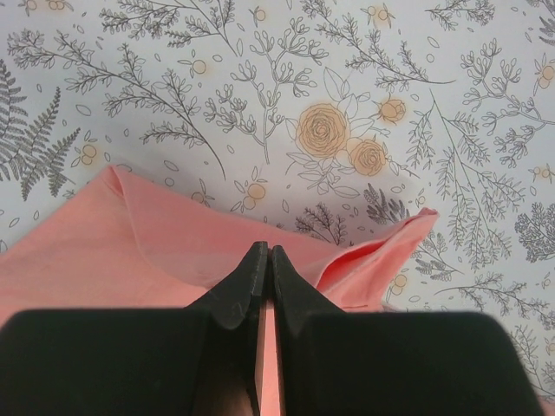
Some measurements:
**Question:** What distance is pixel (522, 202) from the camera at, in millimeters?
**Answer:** approx. 279 millimeters

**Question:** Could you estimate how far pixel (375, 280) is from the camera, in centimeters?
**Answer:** approx. 25.1 centimeters

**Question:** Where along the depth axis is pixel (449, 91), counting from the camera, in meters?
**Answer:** approx. 0.256 meters

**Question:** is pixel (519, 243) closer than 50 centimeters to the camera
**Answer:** yes

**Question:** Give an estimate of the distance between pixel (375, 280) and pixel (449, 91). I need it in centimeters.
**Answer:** approx. 15.4 centimeters

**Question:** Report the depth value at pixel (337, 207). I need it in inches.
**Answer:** approx. 10.2 inches

